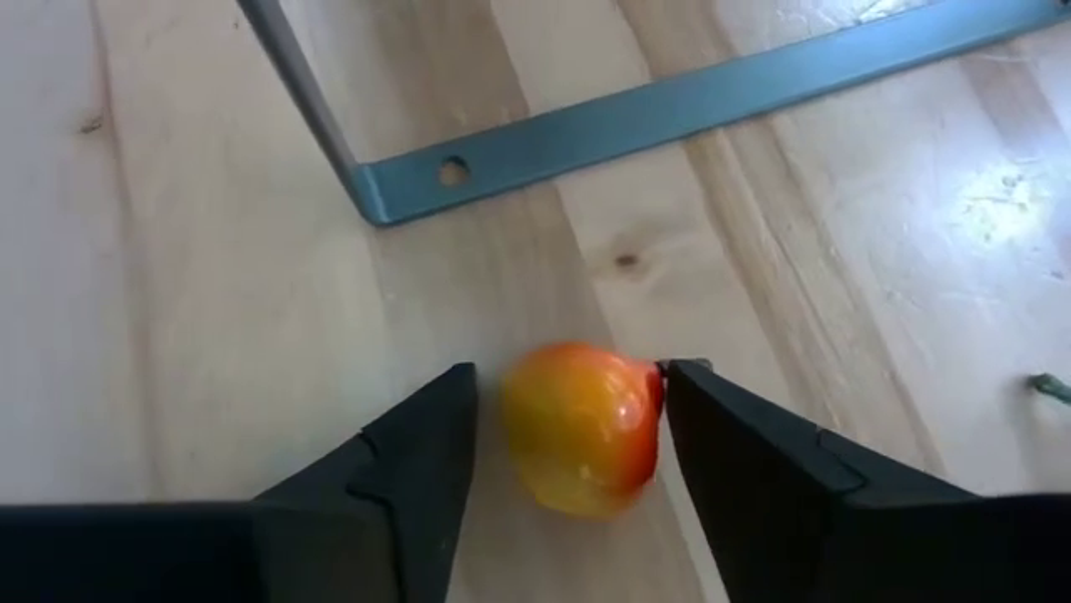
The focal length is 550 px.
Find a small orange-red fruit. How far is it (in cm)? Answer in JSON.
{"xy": [578, 426], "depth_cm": 9.4}
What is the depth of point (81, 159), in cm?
11.5
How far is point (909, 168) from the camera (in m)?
0.132
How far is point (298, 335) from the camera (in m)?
0.111
